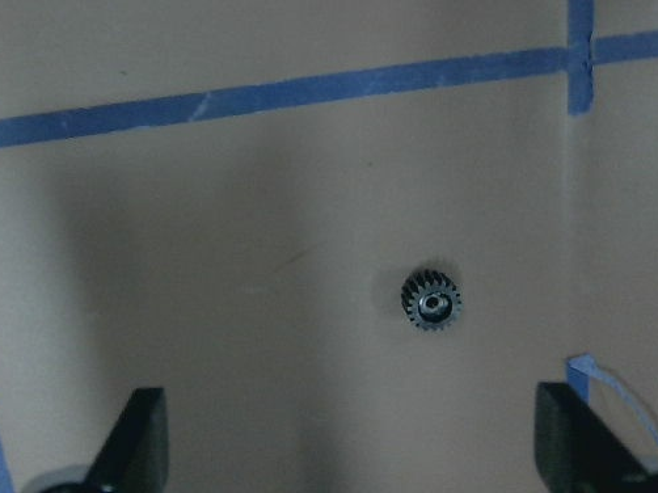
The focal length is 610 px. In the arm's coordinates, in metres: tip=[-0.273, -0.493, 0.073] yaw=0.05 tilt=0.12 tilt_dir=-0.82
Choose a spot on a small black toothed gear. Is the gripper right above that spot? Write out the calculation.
Small black toothed gear: pixel (431, 302)
Going straight down, the gripper lands at: (317, 288)
Gap right in the picture ≈ 0.045 m
Gap up in the picture ≈ -0.007 m
Picture right, in the arm's axes = (cos(yaw), sin(yaw)) = (cos(0.05), sin(0.05)) = (0.999, 0.050)
Picture up, in the arm's axes = (-sin(yaw), cos(yaw)) = (-0.050, 0.999)
Move = gap right · picture right + gap up · picture up = 0.045 · (0.999, 0.050) + (-0.007) · (-0.050, 0.999) = (0.045, -0.005) m
New position = tip + move = (-0.273, -0.493) + (0.045, -0.005) = (-0.228, -0.498) m
Length of the move = √(0.045² + (-0.005)²) = 0.045 m
Lined up (within 0.02 m)? 0.045 ≥ 0.02, so no
